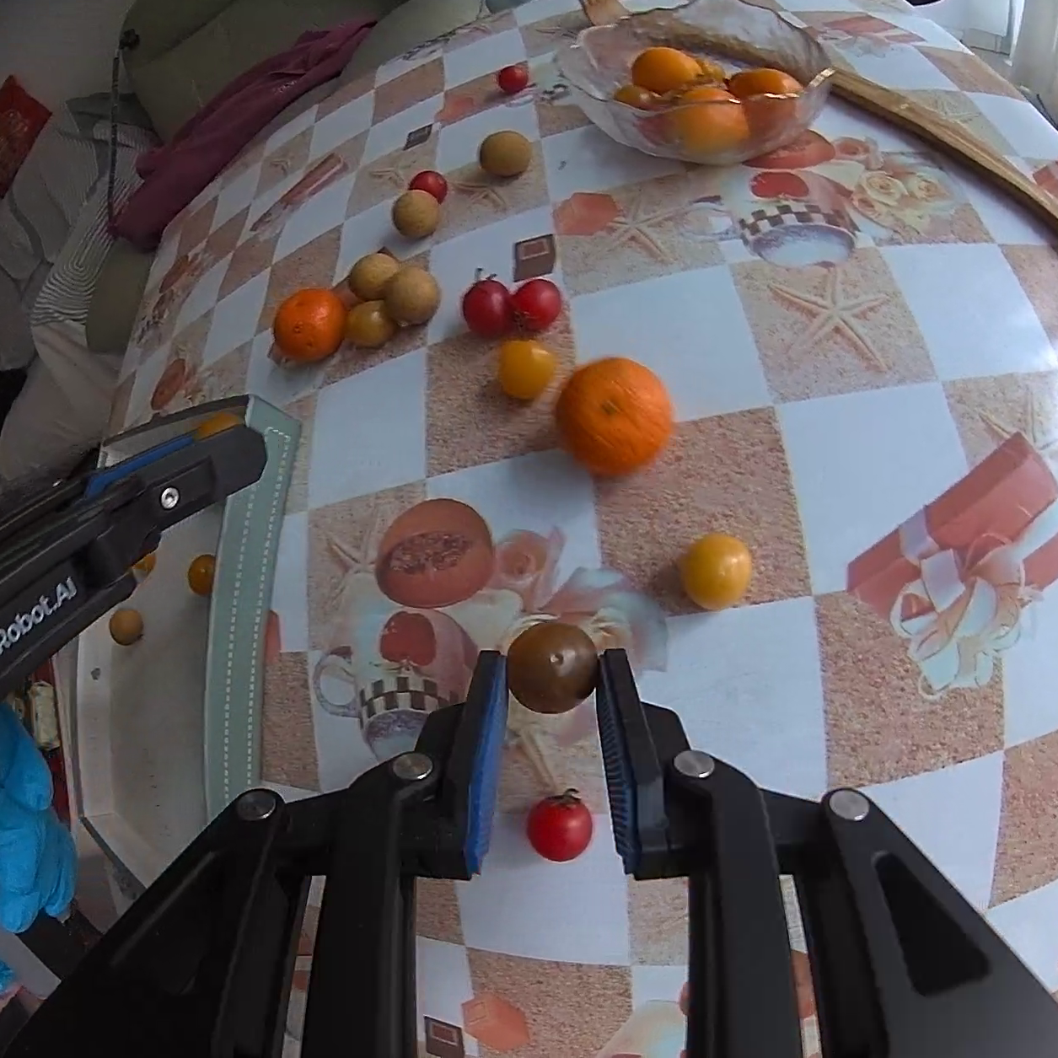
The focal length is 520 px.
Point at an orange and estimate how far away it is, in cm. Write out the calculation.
Pixel: (614, 412)
Endpoints: (592, 362), (635, 469)
Size in the image = √((635 − 592)² + (469 − 362)²) = 115 px
Real size ≈ 3.5 cm
Distance from the camera = focal length × real size / size in the image = 520 × 3.5 / 115 = 15.8 cm
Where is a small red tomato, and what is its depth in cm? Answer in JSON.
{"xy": [559, 827], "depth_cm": 13.8}
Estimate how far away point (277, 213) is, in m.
0.301
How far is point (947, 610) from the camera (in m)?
0.125
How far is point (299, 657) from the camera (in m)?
0.205
